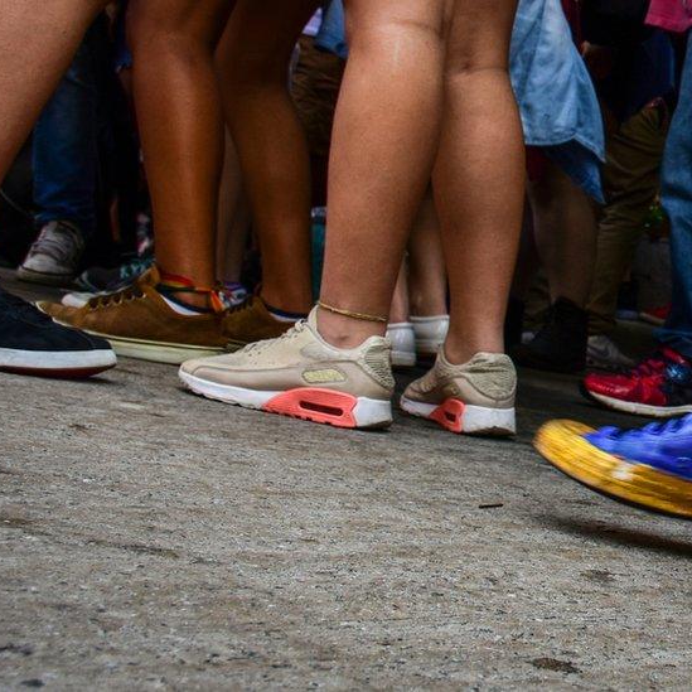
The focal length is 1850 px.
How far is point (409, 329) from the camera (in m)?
2.646
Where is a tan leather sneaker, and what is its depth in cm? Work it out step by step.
Location: (467, 395)
Endpoints: (403, 395), (516, 395)
Span in pixels = 516 - 403 = 113 px
Real span: about 12.3 cm
Depth = focal length * real span / span in pixels = 1850 * 12.3 / 113 = 201.4 cm
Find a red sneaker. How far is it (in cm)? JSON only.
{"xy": [653, 386], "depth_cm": 253.6}
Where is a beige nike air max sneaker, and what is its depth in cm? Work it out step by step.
Location: (300, 377)
Endpoints: (179, 369), (393, 385)
Span in pixels = sqrt((393 - 179)^2 + (385 - 369)^2) = 215 px
Real span: about 22.2 cm
Depth = focal length * real span / span in pixels = 1850 * 22.2 / 215 = 191.0 cm
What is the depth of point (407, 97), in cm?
189.9
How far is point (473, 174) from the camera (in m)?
2.052
